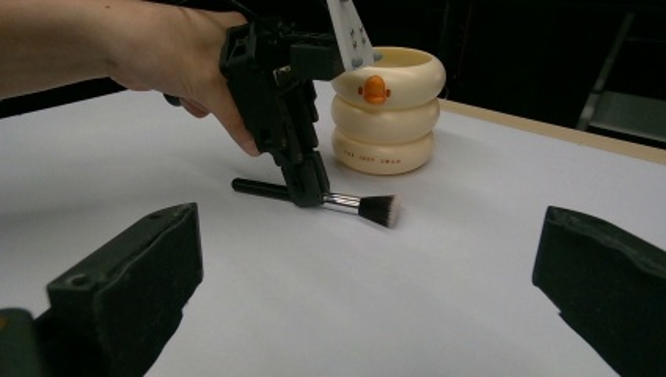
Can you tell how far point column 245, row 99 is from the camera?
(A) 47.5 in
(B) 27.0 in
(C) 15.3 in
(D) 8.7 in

D

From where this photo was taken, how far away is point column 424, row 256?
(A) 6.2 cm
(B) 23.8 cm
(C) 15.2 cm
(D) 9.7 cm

B

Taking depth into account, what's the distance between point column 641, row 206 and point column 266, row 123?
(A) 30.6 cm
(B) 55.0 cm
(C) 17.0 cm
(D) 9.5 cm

A

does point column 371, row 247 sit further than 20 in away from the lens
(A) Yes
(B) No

B

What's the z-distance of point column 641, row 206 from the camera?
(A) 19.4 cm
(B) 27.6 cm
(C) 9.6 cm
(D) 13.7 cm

B

